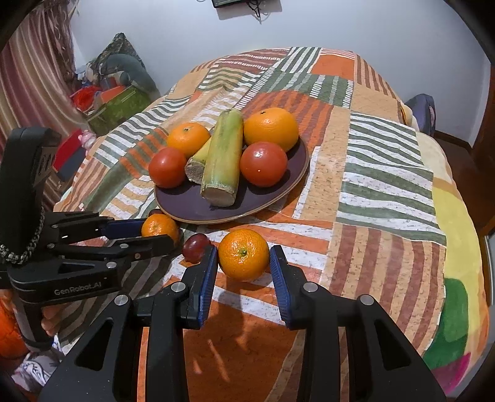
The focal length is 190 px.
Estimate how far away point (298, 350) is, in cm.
10.0
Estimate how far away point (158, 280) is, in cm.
15.0
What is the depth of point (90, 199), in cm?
23.5
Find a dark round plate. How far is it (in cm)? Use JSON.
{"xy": [182, 203], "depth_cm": 20.9}
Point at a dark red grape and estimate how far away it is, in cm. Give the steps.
Pixel: (193, 249)
Endpoints: (186, 261), (203, 233)
Size in pixels = √((203 − 186)² + (261 − 233)²) = 33 px
Actual size ≈ 2.9 cm
Depth = focal length × actual size / size in pixels = 190 × 2.9 / 33 = 16.7 cm
